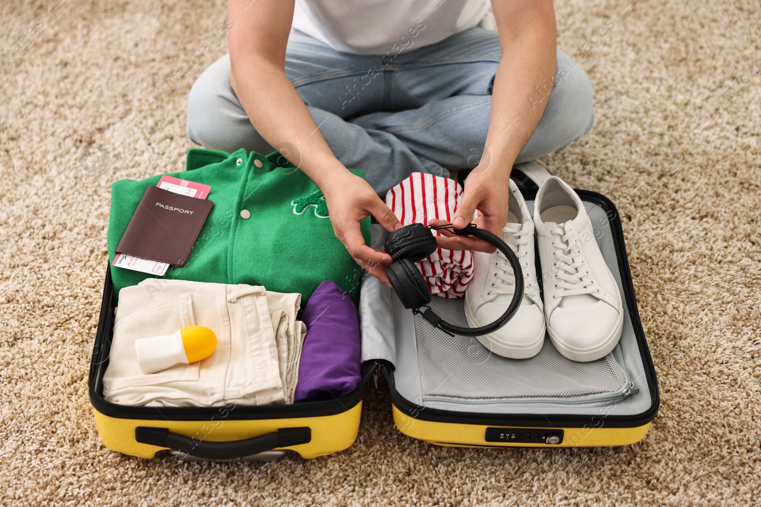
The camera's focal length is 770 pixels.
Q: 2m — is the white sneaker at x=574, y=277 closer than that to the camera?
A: yep
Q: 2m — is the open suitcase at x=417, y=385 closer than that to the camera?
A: yep
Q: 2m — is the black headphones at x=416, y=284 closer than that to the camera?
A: yep
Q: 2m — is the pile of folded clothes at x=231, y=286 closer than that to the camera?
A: yep
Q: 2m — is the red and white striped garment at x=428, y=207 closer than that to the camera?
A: yep
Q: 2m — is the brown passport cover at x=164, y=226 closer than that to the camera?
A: yep
